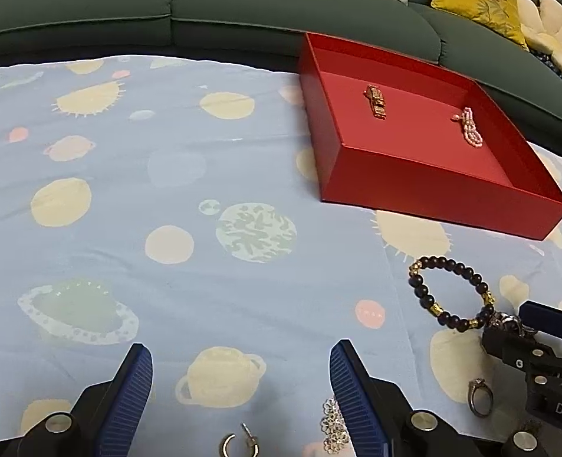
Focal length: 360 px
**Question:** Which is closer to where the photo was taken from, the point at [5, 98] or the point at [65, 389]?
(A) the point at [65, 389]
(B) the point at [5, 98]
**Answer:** A

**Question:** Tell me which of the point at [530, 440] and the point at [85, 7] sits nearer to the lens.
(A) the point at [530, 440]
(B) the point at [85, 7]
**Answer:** A

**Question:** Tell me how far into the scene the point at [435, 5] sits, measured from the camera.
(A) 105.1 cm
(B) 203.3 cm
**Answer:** A

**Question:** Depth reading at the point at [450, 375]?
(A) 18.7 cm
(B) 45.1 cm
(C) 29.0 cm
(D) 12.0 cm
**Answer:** A

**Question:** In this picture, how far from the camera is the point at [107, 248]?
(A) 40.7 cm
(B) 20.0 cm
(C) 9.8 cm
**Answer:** B

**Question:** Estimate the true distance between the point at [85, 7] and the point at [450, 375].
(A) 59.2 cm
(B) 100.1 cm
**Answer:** B

